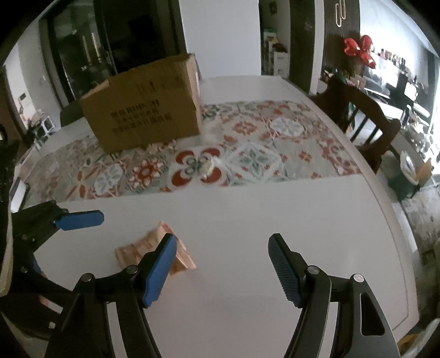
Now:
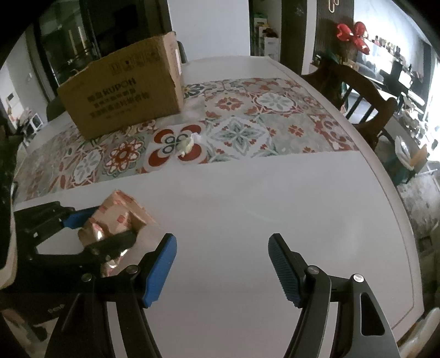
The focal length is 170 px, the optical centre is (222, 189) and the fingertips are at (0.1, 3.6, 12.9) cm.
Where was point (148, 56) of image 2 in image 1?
[173, 80]
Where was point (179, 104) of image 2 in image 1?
[199, 127]
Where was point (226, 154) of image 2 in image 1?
[243, 178]
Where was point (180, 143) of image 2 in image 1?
[202, 166]
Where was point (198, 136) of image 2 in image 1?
[218, 159]
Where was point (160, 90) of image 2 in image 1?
[182, 113]
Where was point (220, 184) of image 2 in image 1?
[239, 206]
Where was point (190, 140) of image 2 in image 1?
[211, 164]
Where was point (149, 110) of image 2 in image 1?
[170, 130]
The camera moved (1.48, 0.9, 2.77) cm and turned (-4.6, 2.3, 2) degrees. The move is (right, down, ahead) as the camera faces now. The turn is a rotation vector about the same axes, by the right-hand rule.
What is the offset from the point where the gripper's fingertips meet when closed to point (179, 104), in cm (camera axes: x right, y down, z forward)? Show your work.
In image 1: (199, 127)
Lens distortion: too large to triangulate
Depth ≈ 27.1 cm
Right of the camera ≈ -7.7 cm
Down from the camera ≈ -15.3 cm
From the fingertips = (right, down, depth) − fingertips = (-7.7, -15.3, 27.1) − (0.1, 3.6, 12.9) = (-7.8, -18.9, 14.2) cm
Would closing now pinch that exact spot? no
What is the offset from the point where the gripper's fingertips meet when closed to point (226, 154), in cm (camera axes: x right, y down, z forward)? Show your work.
In image 1: (243, 178)
Lens distortion: small
With the camera's turn undone = (243, 178) rotated by (4.6, -2.3, -2) degrees = (236, 164)
Disparity in x = 236 − 226 = 10 px
Pixels from centre = 236 − 222 = 14 px
Depth = (focal length × move right − pixels from centre × move ahead) / disparity = (170 × 1.48 − 14 × 2.77) / 10 = (251.6 − 38.78) / 10 = 212.82 / 10 = 21.3 cm
Right of the camera = (x − centre x) × depth / focal length = (226 − 222) × 21.3 / 170 = 0.5 cm
Down from the camera = (y − centre y) × depth / focal length = (154 − 189) × 21.3 / 170 = -4.4 cm
From the fingertips = (right, down, depth) − fingertips = (0.5, -4.4, 21.3) − (0.1, 3.6, 12.9) = (0.4, -8.0, 8.4) cm
Would closing now pinch that exact spot? no
